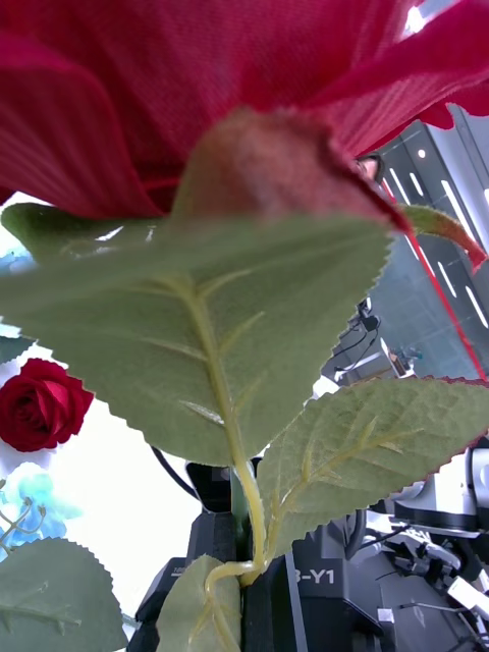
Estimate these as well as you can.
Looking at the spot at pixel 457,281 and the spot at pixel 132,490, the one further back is the spot at pixel 457,281.
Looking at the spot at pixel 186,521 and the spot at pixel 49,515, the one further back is the spot at pixel 186,521.
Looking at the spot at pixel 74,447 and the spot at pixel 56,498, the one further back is the spot at pixel 74,447.
